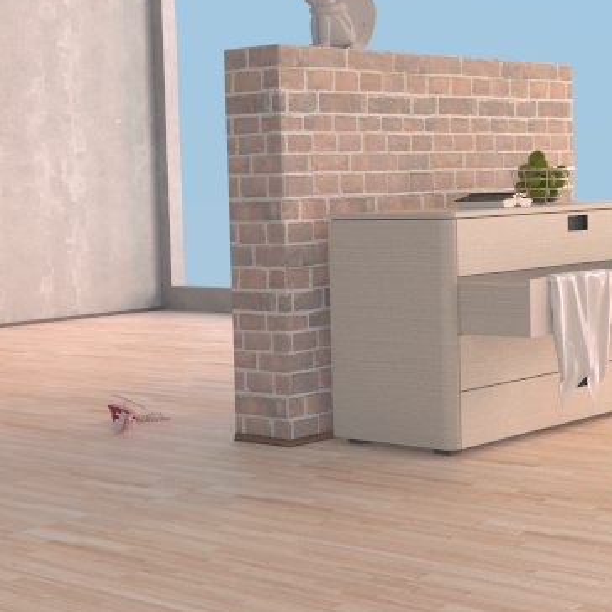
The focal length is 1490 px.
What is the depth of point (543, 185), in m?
4.335
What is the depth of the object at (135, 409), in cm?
447.5
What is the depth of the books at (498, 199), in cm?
411.1
